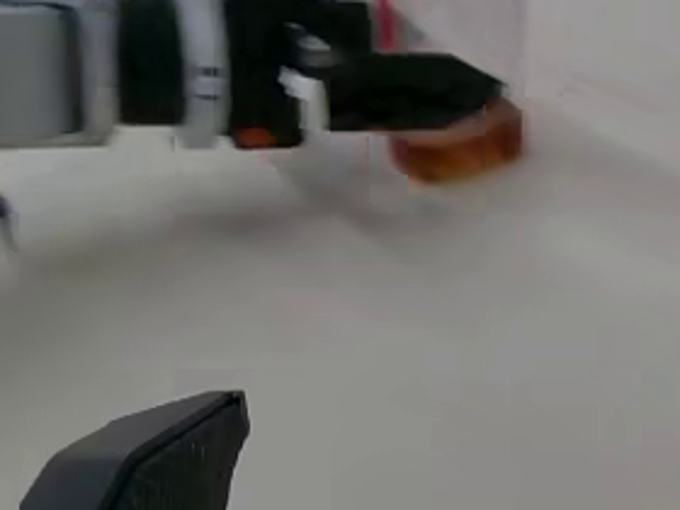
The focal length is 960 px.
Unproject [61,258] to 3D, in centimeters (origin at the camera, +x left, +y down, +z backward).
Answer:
(10.5, 0.2, -38.5)

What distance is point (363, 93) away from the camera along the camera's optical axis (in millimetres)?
340

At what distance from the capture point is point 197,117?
1.134 ft

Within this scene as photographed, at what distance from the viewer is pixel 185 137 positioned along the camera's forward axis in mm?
351

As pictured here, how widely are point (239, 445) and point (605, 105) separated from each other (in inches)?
14.95

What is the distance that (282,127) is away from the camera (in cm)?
35.8

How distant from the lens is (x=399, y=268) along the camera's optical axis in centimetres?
35.6

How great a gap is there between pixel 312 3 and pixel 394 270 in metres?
0.099

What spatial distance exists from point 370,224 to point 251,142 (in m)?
0.058

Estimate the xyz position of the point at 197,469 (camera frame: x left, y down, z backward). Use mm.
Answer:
(13, 20, -89)

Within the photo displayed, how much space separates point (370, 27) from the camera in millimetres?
366

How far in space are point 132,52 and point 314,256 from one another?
95 mm

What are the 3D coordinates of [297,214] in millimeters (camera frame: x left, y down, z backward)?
(16, -16, -396)

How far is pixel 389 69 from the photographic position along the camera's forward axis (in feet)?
1.129

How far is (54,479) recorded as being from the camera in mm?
77

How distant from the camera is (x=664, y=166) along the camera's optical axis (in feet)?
1.289
